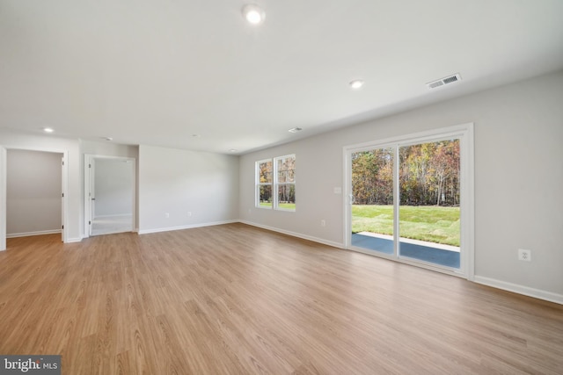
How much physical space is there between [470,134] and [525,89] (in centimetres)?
62

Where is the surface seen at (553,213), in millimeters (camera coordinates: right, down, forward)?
(2827, 274, 2125)

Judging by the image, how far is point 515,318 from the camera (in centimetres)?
185

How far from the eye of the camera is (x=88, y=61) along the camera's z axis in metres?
1.88

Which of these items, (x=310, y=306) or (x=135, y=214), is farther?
(x=135, y=214)

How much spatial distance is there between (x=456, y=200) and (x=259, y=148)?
4667 millimetres

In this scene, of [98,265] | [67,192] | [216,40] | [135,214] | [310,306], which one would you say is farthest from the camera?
[135,214]

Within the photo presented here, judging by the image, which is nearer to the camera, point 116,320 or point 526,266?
point 116,320

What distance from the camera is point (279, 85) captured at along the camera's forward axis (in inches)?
92.4

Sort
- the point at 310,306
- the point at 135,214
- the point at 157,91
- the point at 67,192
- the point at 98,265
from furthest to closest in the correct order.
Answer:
the point at 135,214 → the point at 67,192 → the point at 98,265 → the point at 157,91 → the point at 310,306

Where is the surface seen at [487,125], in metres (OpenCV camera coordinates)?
(2.53, -0.76, 2.51)

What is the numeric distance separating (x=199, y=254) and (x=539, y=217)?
182 inches

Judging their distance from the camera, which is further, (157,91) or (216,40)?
(157,91)

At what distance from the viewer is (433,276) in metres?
2.76

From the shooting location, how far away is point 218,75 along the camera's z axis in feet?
7.04

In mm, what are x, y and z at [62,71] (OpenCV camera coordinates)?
(-2168, -1147, 2021)

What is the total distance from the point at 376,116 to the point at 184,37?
2.96 m

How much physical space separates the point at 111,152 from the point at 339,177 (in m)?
5.78

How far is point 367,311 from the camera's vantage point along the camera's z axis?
6.50 ft

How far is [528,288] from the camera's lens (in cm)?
224

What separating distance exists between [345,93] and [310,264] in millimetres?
2497

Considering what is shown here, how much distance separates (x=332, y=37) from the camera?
5.24 feet

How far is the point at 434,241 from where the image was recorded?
3191 millimetres
